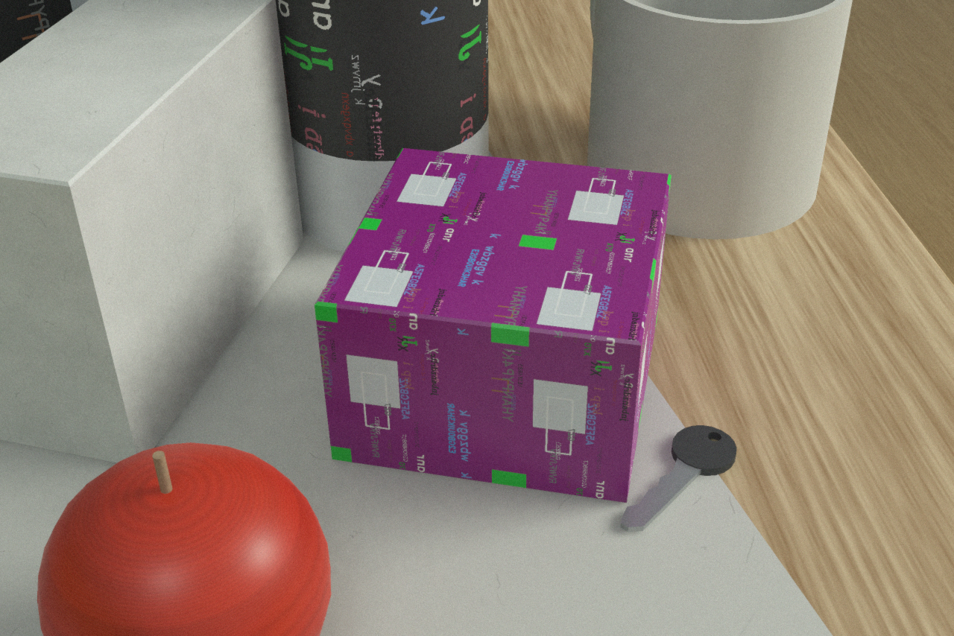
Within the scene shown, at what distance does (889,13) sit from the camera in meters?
2.766

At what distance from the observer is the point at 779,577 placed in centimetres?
31.0

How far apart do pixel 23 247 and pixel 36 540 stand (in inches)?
3.20

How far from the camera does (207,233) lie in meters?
0.364

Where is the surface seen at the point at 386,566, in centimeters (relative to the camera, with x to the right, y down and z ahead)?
(-2.4, 6.6, 31.4)

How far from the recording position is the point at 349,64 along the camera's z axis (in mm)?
389

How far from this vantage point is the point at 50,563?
0.830ft

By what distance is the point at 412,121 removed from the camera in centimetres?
40.2

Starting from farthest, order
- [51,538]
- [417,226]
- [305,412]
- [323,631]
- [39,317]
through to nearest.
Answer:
[305,412], [417,226], [39,317], [323,631], [51,538]

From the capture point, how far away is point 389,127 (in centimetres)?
40.2

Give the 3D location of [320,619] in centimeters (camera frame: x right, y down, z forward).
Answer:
(-3.5, 6.8, 26.6)

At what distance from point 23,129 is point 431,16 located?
0.447 feet

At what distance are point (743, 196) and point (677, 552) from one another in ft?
0.532

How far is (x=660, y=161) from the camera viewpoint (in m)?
0.429

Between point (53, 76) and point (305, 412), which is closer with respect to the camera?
point (53, 76)

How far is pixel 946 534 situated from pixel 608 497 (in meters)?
0.092

